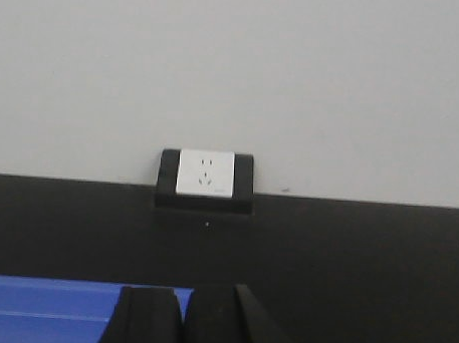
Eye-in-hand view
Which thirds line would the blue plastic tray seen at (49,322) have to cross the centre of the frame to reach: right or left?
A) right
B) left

A) right

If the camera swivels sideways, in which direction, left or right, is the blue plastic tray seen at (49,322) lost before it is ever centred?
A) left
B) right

B) right

